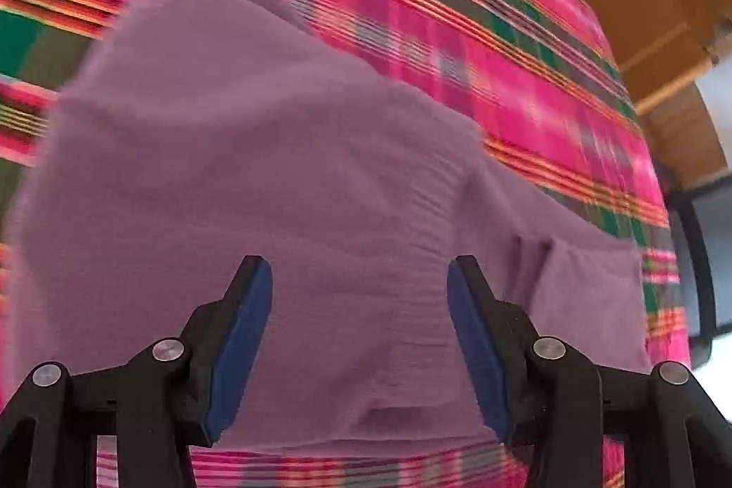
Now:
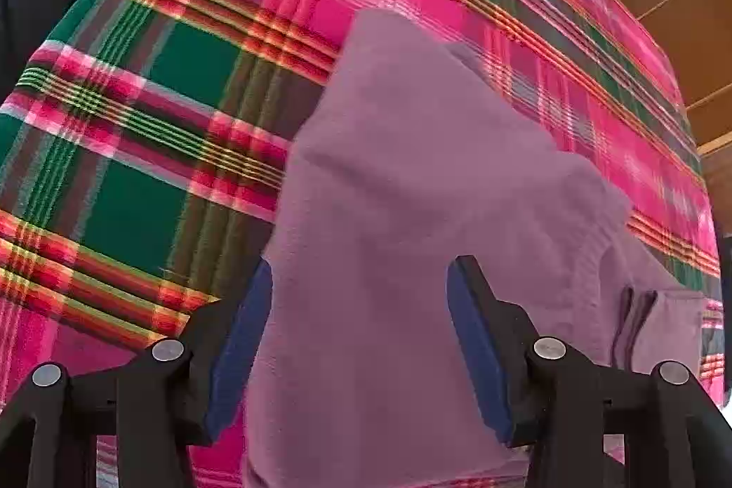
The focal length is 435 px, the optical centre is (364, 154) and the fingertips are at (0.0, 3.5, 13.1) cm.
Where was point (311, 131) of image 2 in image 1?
[74, 82]
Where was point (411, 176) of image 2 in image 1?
[166, 114]
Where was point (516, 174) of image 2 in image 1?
[303, 106]
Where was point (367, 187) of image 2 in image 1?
[120, 127]
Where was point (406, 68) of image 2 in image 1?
[179, 14]
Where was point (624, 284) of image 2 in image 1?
[510, 233]
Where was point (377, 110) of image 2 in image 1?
[139, 55]
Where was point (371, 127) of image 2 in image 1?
[129, 71]
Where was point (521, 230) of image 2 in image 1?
[324, 165]
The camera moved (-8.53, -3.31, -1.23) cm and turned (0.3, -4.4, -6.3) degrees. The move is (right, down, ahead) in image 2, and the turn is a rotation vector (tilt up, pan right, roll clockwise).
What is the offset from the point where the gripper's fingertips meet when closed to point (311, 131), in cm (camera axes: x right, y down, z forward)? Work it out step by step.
In image 1: (74, 82)
Lens distortion: too large to triangulate
Depth by eye ≈ 17.4 cm
Right of the camera = (x - centre x) * depth / focal length = (311 - 364) * 17.4 / 435 = -2.1 cm
Down from the camera = (y - centre y) * depth / focal length = (131 - 154) * 17.4 / 435 = -0.9 cm
From the fingertips = (right, down, depth) - fingertips = (-2.1, -0.9, 17.4) - (0.0, 3.5, 13.1) = (-2.1, -4.4, 4.3) cm
Between the fingers? no
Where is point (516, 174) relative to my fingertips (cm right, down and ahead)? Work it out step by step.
In image 1: (303, 106)
Lens distortion: small
With the camera's turn undone = (303, 106) rotated by (-0.3, 4.4, 6.3) degrees = (342, 104)
Shift in x = 342 - 516 = -174 px
Pixels from centre = 342 - 364 = -22 px
Depth = (focal length * move right - pixels from centre * move ahead) / shift = (435 * (-8.53) - (-22) * (-1.23)) / (-174) = (-3710.55 - 27.06) / (-174) = -3737.61 / (-174) = 21.5 cm
Right of the camera ≈ 7.8 cm
Down from the camera ≈ 1.0 cm
From the fingertips = (right, down, depth) - fingertips = (7.8, 1.0, 21.5) - (0.0, 3.5, 13.1) = (7.8, -2.5, 8.4) cm
Between the fingers? no
